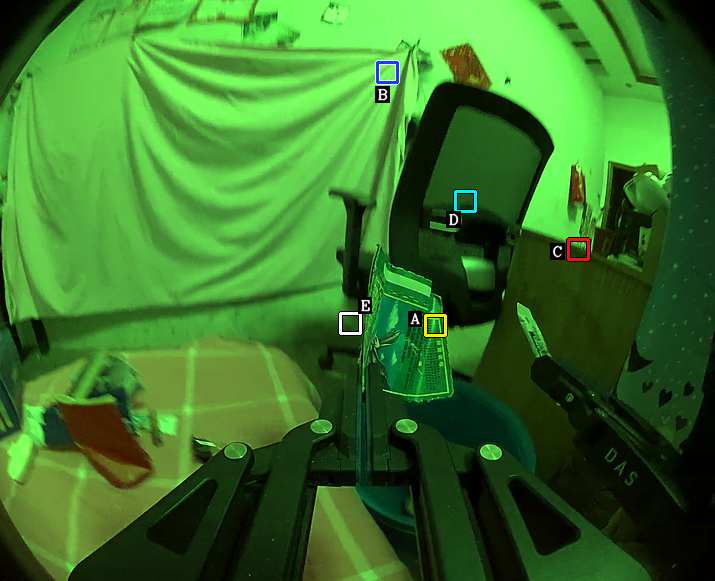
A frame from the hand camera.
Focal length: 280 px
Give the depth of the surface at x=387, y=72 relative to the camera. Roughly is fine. 89 cm, roughly.
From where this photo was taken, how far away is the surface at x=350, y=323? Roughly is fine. 135 cm or so.
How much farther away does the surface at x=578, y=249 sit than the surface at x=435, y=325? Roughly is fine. Close to 31 cm.
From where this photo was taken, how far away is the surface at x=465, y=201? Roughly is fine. About 58 cm.
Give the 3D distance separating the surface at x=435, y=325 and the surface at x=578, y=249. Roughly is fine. ~55 cm
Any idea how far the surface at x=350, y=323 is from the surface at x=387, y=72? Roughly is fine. Roughly 122 cm.
